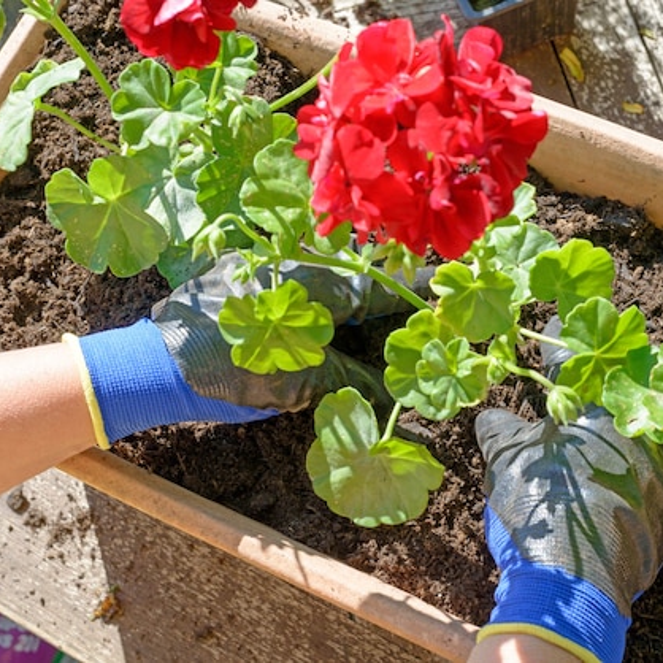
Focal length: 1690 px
[request] Would the gardening glove at (203, 365) make it through a 21 cm-wide passage?
[A] No
[B] Yes
[reply] [B]
[request] Would the red flower cluster at (421, 137) make it through a 4.7 cm-wide passage?
[A] Yes
[B] No
[reply] [B]
[request] depth of the gardening glove at (203, 365)
[A] 101.0 cm
[B] 150.6 cm
[reply] [A]
